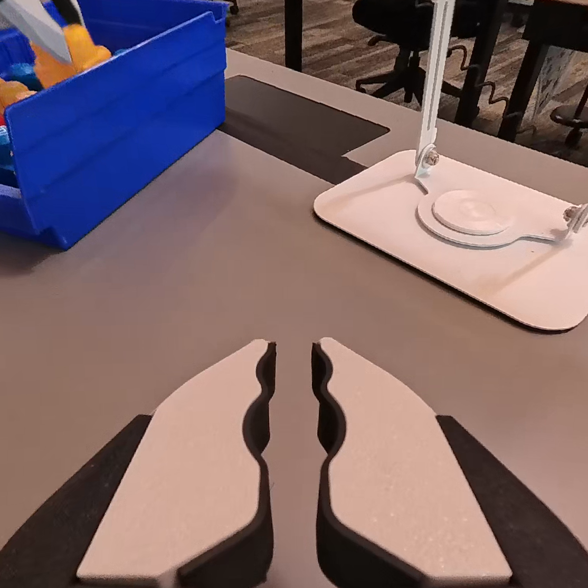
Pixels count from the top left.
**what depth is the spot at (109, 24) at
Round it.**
52 cm

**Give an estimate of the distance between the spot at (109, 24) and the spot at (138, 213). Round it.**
26 cm

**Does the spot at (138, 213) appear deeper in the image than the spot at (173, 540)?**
yes

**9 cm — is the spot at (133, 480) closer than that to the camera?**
yes

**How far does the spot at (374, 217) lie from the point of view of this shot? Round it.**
37 cm

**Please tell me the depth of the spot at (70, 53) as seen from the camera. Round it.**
39 cm

